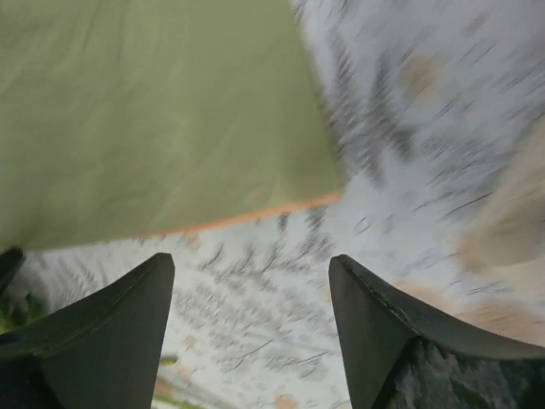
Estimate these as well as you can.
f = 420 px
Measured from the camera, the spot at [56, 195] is 12 inches away.
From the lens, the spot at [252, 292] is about 11 inches away.
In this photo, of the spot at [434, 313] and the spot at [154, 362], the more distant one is the spot at [154, 362].
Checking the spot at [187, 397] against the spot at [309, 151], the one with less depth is the spot at [309, 151].
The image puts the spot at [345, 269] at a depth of 5 inches.
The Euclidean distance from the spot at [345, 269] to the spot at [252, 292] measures 6 inches.
